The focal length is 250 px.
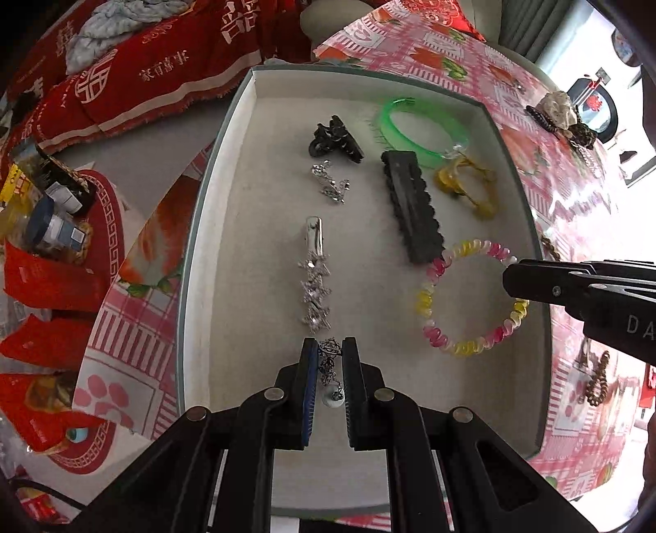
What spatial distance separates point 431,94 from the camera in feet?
0.536

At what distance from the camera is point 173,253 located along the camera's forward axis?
133 millimetres

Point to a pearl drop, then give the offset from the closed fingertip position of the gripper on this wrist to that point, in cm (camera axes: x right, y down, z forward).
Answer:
(331,377), offset (0.0, 1.6, -0.5)

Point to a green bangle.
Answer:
(424,128)

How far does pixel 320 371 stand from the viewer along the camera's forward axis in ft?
0.413

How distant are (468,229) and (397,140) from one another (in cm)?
8.1

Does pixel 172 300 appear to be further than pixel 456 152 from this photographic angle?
No

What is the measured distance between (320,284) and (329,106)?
14.9 cm

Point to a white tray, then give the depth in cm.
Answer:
(229, 254), 14.0 cm

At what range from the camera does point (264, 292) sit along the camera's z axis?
136 mm

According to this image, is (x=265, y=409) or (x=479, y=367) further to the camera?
(x=479, y=367)

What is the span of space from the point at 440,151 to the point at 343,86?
9.6 cm

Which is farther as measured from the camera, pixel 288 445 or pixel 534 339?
pixel 534 339

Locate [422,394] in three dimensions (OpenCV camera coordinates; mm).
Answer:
(53, 66, 129)

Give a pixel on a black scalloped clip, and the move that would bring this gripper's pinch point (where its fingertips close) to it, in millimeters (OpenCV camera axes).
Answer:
(412, 208), offset (51, -80, 18)

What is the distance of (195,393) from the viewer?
104mm

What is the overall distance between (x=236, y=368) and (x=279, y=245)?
0.241ft

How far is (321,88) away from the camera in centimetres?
16.6

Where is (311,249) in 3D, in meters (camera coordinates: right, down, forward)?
(-0.011, -0.017, 0.140)

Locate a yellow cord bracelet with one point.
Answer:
(471, 186)

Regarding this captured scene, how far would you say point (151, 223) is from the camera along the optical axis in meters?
0.120

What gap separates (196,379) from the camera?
108 mm
